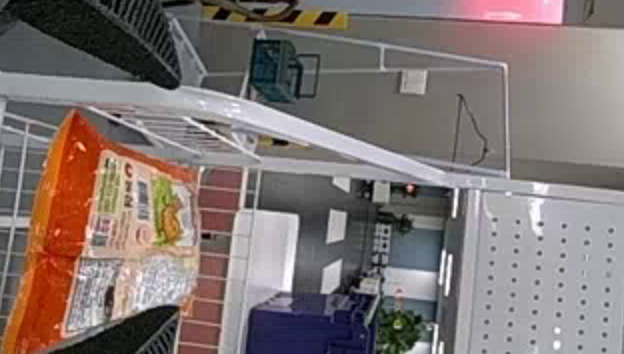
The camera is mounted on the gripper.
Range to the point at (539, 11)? 210 cm
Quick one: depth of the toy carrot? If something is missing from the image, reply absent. absent
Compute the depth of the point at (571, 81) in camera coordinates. 200 cm
